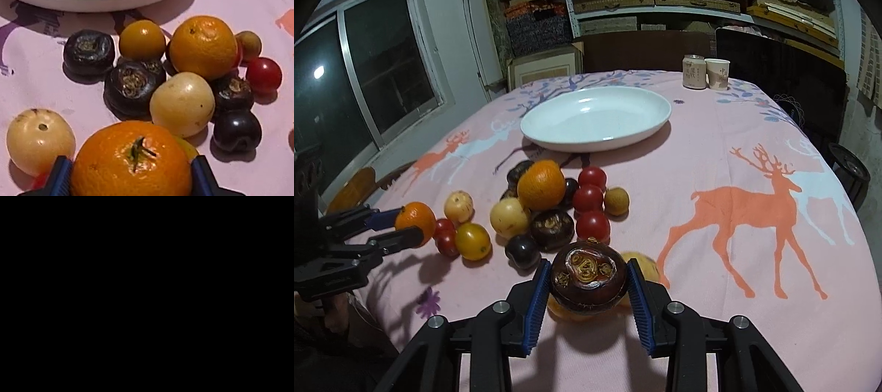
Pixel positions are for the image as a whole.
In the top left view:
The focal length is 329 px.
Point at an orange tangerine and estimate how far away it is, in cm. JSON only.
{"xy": [133, 178], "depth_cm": 10.2}
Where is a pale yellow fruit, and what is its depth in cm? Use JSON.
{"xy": [40, 141], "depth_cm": 17.4}
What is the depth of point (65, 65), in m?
0.26
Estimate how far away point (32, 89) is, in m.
0.24
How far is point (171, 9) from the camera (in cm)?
33.8
